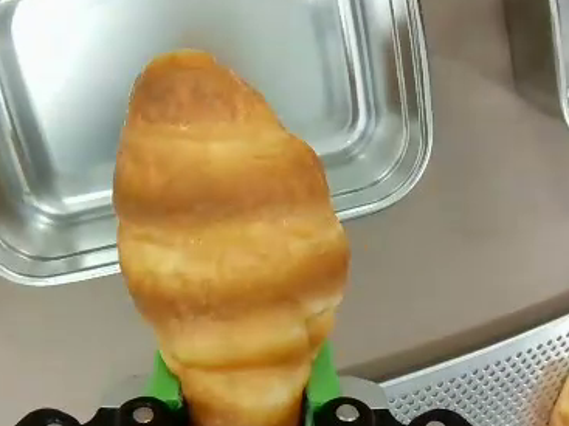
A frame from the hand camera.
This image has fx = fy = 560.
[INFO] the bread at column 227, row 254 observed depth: 10 centimetres
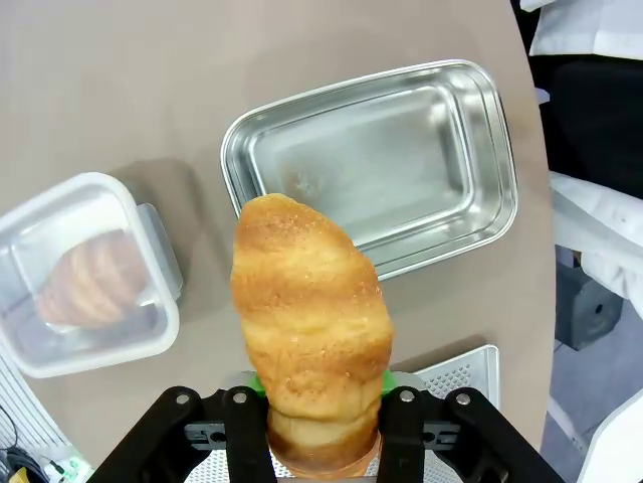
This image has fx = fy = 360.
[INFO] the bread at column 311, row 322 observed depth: 10 centimetres
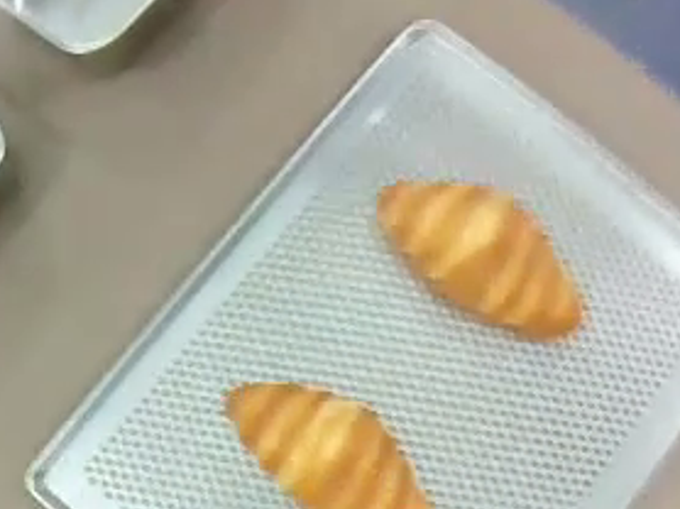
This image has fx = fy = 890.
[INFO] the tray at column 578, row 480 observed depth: 54 centimetres
